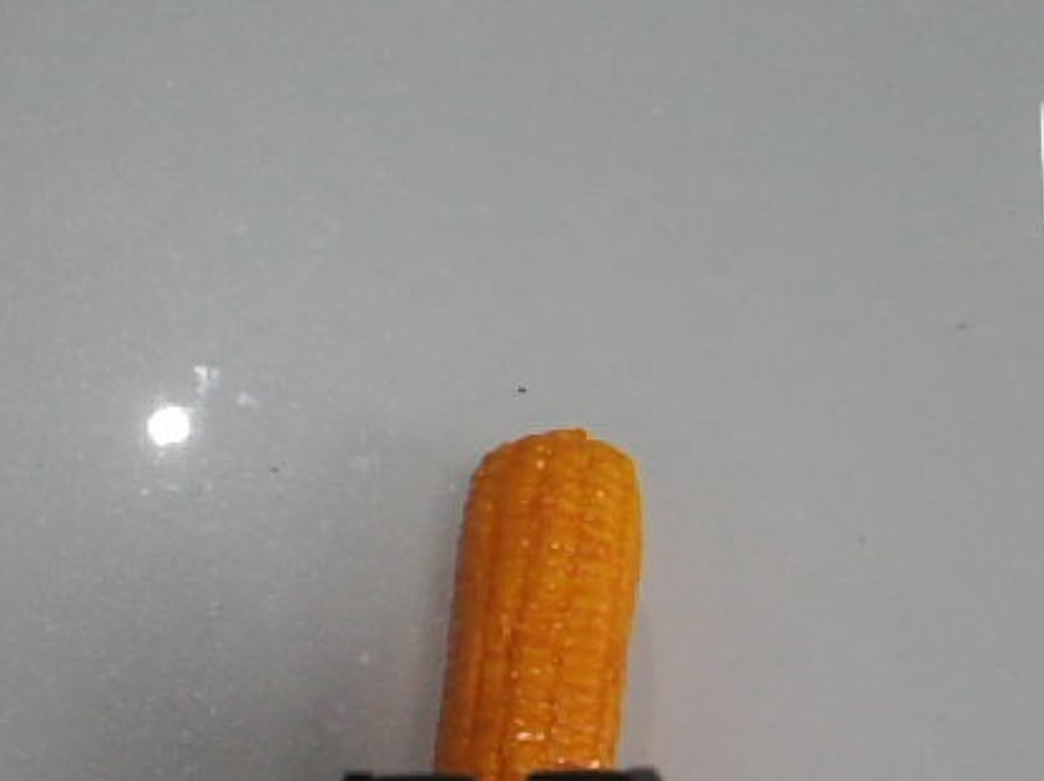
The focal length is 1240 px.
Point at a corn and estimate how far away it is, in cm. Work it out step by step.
Location: (549, 554)
Endpoints: (453, 621), (629, 641)
Span in pixels = sqrt((629 - 453)^2 + (641 - 621)^2) = 177 px
Actual span ≈ 3.9 cm
Distance = focal length * actual span / span in pixels = 1240 * 3.9 / 177 = 27.3 cm
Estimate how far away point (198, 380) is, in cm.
34.0
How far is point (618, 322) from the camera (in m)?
0.363
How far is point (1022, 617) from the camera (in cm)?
32.9
